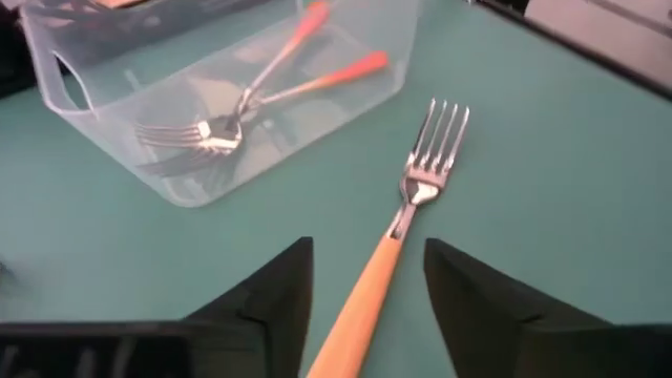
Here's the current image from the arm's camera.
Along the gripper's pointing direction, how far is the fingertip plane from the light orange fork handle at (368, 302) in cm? about 2 cm
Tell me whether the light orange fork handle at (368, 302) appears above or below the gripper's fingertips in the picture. below
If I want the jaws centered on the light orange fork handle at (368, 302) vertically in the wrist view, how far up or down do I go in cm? down: 4 cm
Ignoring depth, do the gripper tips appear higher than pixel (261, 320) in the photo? yes
